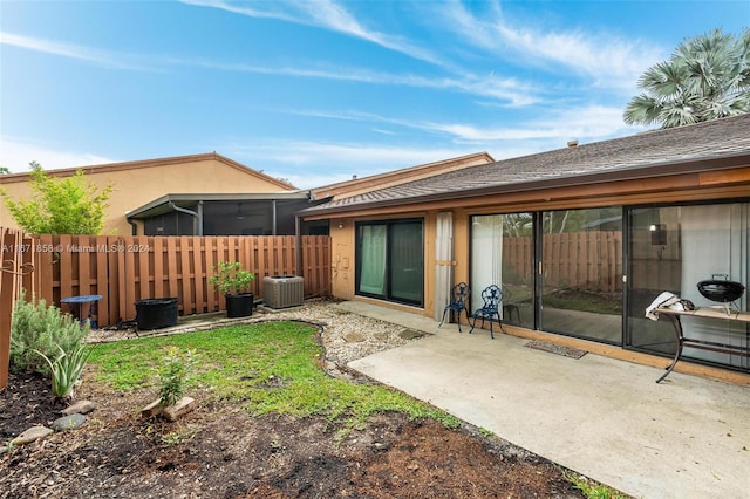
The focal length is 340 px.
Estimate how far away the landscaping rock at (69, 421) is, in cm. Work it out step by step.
Edges: (51, 426), (86, 418)
True size ≈ 29.5 cm
Size in the image = √((86 − 51)² + (426 − 418)²) = 36 px
Distance = focal length × true size / size in the image = 340 × 29.5 / 36 = 278.6 cm
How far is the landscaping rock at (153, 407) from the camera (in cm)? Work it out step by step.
Edges: (142, 416), (161, 404)
True size ≈ 20.3 cm
Size in the image = √((161 − 142)² + (416 − 404)²) = 22 px
Distance = focal length × true size / size in the image = 340 × 20.3 / 22 = 313.7 cm
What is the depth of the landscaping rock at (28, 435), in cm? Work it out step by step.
Edges: (10, 444), (51, 428)
True size ≈ 33.8 cm
Size in the image = √((51 − 10)² + (444 − 428)²) = 44 px
Distance = focal length × true size / size in the image = 340 × 33.8 / 44 = 261.2 cm
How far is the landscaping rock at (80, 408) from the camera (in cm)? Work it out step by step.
Edges: (61, 410), (95, 407)
True size ≈ 30.7 cm
Size in the image = √((95 − 61)² + (410 − 407)²) = 34 px
Distance = focal length × true size / size in the image = 340 × 30.7 / 34 = 307.0 cm
